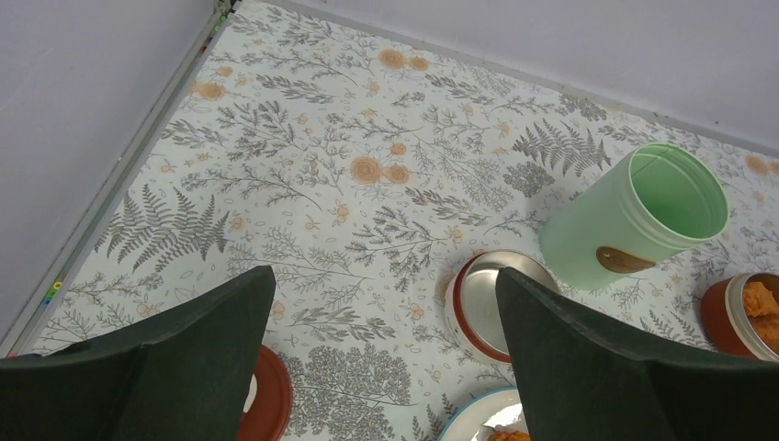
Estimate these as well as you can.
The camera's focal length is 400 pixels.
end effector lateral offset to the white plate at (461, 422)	Right 6.8 cm
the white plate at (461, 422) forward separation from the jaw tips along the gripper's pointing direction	1.4 cm
